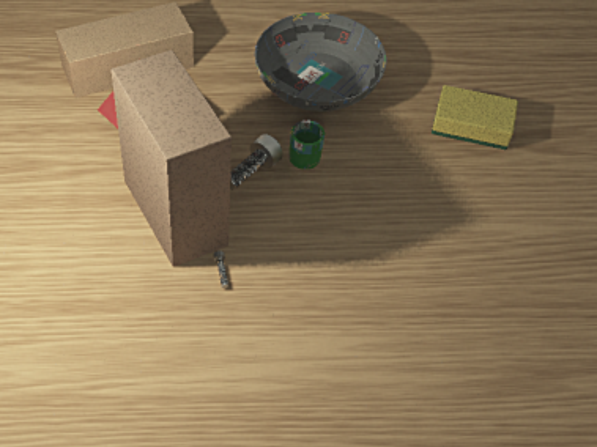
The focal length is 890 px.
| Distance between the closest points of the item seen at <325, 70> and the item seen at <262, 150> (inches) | 2.5 |
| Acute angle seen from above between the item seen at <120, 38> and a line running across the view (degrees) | 24 |
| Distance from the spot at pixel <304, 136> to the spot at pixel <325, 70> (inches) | 5.6 |
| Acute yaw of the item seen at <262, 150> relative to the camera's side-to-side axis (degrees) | 51 |
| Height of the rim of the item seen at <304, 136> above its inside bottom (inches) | 1.6 |
